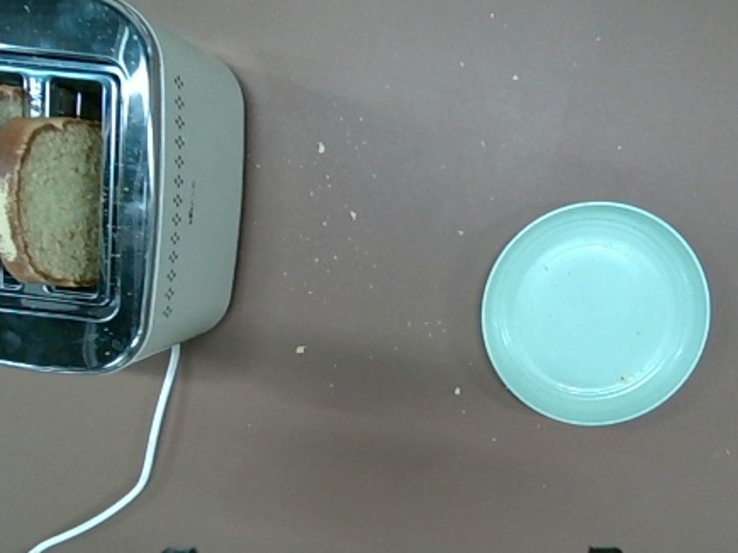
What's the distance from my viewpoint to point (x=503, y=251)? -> 0.576 m
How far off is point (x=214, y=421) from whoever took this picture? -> 0.640 m
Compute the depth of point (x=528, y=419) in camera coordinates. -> 0.594 m
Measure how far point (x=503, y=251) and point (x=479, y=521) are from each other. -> 0.259 m
